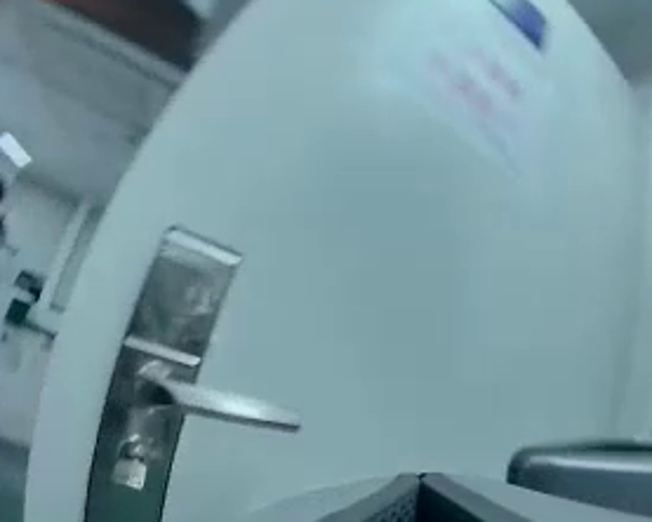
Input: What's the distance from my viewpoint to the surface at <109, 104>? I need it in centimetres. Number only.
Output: 268.3
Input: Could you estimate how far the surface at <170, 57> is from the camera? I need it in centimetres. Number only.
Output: 201.3
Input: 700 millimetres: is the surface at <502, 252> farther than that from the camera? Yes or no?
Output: no
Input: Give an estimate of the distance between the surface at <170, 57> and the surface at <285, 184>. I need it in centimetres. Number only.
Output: 217.4
